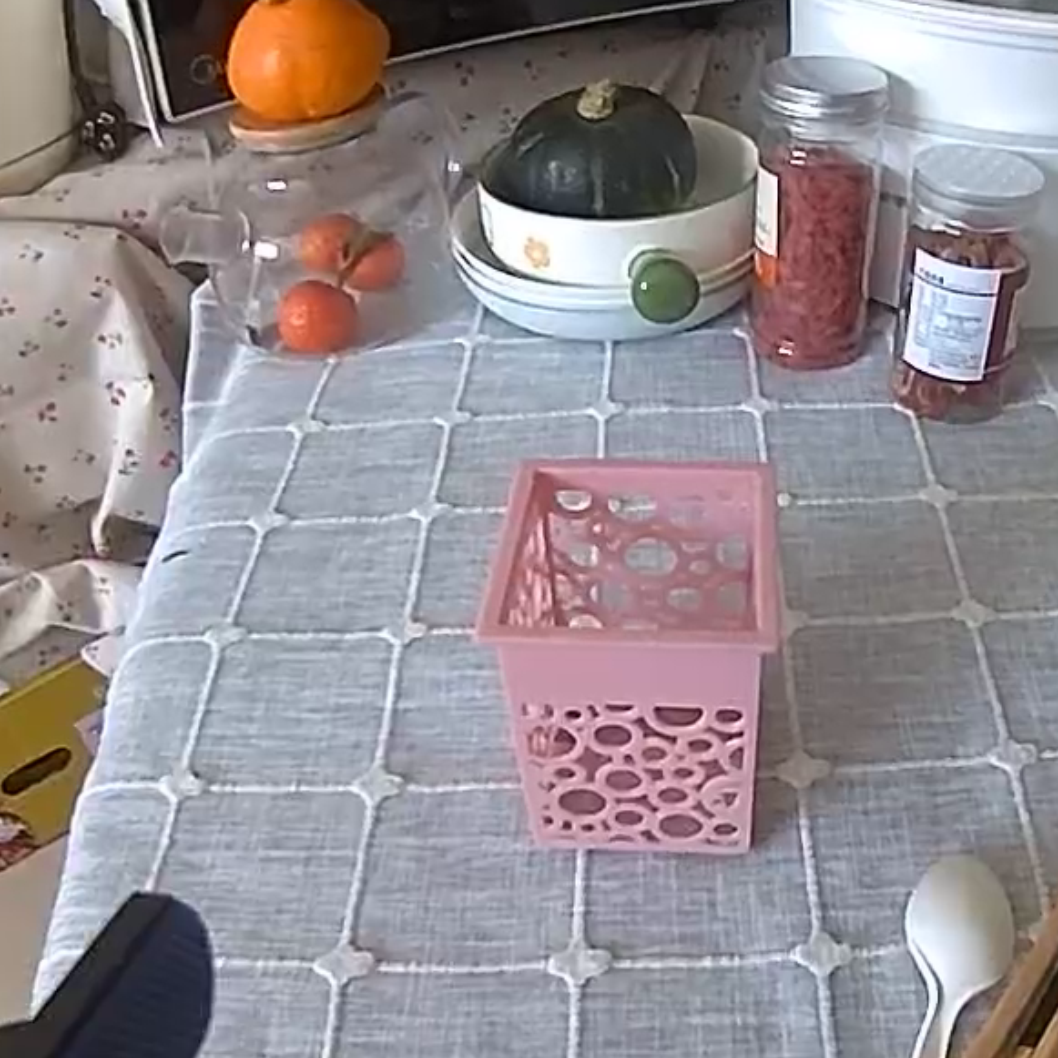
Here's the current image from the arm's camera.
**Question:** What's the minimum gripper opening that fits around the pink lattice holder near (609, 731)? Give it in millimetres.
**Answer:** 68

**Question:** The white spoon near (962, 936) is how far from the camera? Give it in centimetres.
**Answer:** 30.4

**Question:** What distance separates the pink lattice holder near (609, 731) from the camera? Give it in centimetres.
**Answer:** 31.0

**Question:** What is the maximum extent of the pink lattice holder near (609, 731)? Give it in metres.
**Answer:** 0.116

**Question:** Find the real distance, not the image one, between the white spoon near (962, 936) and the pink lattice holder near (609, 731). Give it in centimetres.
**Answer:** 11.7

